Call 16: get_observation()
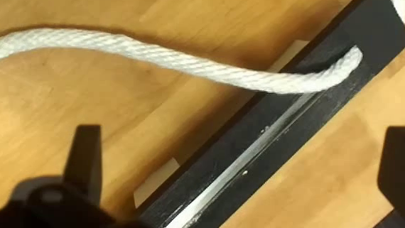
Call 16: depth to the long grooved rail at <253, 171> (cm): 47.5
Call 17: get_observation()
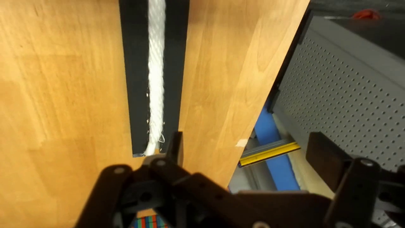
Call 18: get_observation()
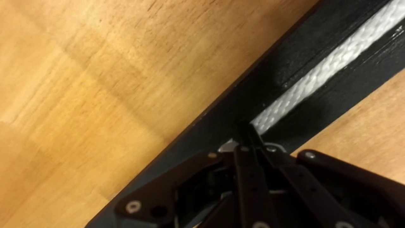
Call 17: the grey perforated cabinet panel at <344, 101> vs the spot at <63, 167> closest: spot at <63, 167>
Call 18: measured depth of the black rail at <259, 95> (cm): 15.9
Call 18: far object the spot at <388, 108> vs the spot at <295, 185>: spot at <388, 108>
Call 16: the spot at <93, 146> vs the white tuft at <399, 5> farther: white tuft at <399, 5>
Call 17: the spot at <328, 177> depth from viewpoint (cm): 13.6
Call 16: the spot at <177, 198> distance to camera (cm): 45.3
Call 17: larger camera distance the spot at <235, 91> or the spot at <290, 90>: spot at <290, 90>
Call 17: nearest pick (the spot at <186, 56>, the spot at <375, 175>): spot at <375, 175>
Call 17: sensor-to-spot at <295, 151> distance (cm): 113.2
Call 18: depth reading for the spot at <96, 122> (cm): 23.9
